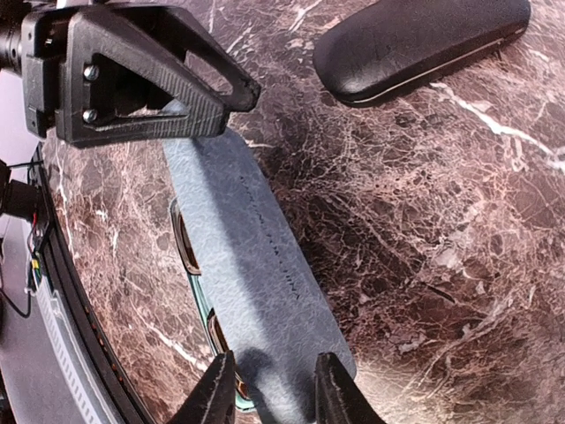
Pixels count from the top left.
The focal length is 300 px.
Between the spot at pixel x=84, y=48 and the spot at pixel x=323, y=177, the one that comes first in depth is the spot at pixel x=84, y=48.
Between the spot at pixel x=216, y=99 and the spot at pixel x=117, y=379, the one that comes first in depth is the spot at pixel x=216, y=99.
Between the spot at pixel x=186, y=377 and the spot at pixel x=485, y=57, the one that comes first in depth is the spot at pixel x=485, y=57.
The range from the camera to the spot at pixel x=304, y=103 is 0.208 meters.
